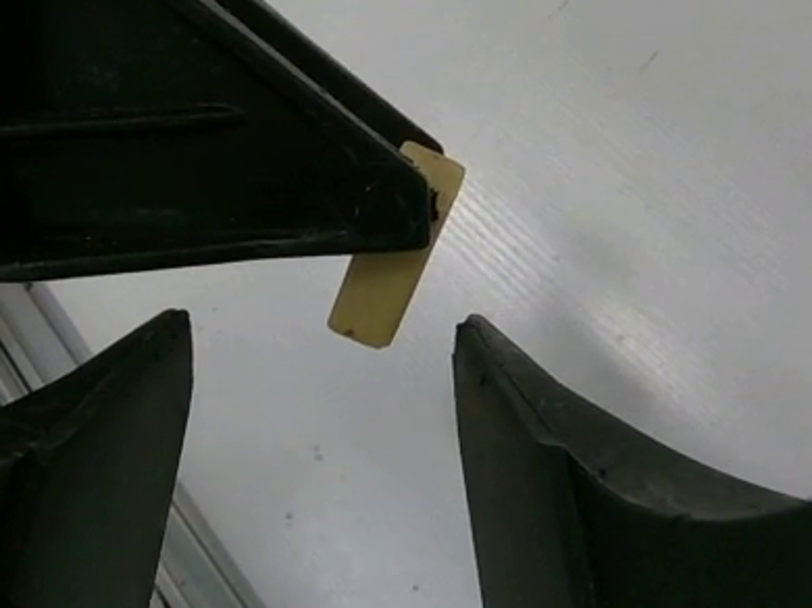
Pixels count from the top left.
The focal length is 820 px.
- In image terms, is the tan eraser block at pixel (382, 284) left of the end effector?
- no
